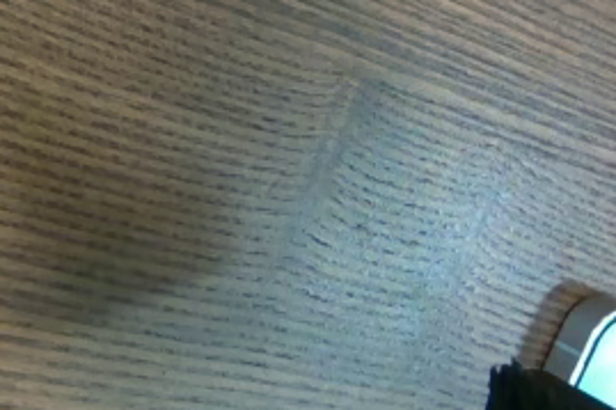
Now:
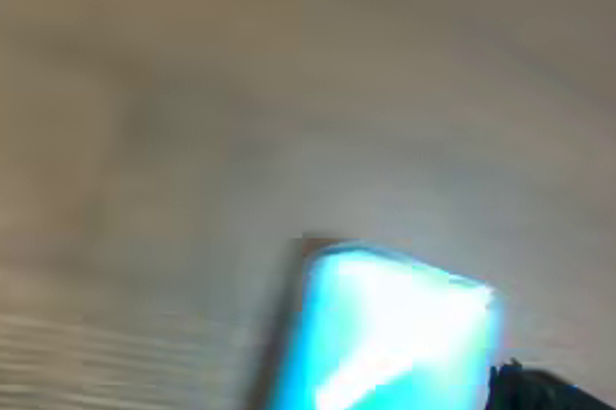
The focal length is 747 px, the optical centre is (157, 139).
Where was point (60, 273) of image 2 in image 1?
[205, 350]
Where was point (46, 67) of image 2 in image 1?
[210, 41]
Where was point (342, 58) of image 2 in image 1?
out of view
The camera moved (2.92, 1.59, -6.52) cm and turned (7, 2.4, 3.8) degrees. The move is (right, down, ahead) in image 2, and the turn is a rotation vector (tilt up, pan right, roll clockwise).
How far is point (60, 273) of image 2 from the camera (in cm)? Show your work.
Same point in image 1: (205, 350)
Lens distortion: small
With the camera's turn undone = (205, 350) rotated by (-7, -2.4, -3.8) degrees = (193, 449)
Parallax in y = 449 - 273 = 176 px
Pixels from centre = 449 - 139 = 310 px
Depth = (focal length * move down - pixels from centre * move ahead) / parallax = (747 * 1.59 - 310 * (-6.52)) / 176 = (1187.73 - (-2021.2)) / 176 = 3208.93 / 176 = 18.2 cm
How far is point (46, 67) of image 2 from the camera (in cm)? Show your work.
Same point in image 1: (210, 41)
Lens distortion: small
With the camera's turn undone = (210, 41) rotated by (-7, -2.4, -3.8) degrees = (175, 131)
Parallax in x = 175 - 46 = 129 px
Pixels from centre = 175 - 157 = 18 px
Depth = (focal length * move right - pixels from centre * move ahead) / parallax = (747 * 2.92 - 18 * (-6.52)) / 129 = (2181.24 - (-117.36)) / 129 = 2298.6 / 129 = 17.8 cm
